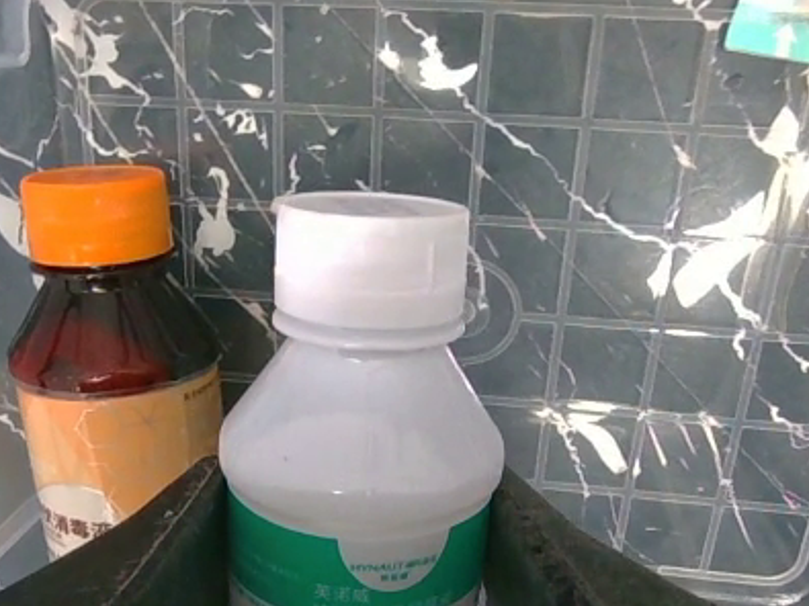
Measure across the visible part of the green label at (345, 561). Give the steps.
Physical size: about 3.9 cm
Opposite edges: (233, 555), (480, 569)
Size in the image = sqrt((480 - 233)^2 + (569 - 555)^2) = 247 px
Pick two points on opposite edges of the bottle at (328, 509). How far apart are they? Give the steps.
Physical size: about 3.9 cm
Opposite edges: (230, 509), (486, 509)
Size in the image = 486 - 230 = 256 px
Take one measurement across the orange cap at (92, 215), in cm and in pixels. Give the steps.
Physical size: about 2.7 cm
Opposite edges: (25, 215), (168, 215)
Size in the image = 168 - 25 = 143 px
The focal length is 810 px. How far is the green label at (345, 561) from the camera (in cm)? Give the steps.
Depth = focal length * physical size / size in the image = 810 * 3.9 / 247 = 12.8 cm
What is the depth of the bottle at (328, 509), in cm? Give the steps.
Depth = focal length * physical size / size in the image = 810 * 3.9 / 256 = 12.3 cm
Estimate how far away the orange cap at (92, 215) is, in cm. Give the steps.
Depth = focal length * physical size / size in the image = 810 * 2.7 / 143 = 15.3 cm
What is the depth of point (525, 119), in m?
0.17
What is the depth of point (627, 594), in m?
0.08
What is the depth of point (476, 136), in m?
0.17
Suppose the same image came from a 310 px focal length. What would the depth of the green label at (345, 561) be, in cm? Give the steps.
Depth = focal length * physical size / size in the image = 310 * 3.9 / 247 = 4.9 cm
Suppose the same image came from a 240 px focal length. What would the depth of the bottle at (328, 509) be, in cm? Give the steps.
Depth = focal length * physical size / size in the image = 240 * 3.9 / 256 = 3.7 cm
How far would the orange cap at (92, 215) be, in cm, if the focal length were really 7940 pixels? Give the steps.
Depth = focal length * physical size / size in the image = 7940 * 2.7 / 143 = 149.9 cm
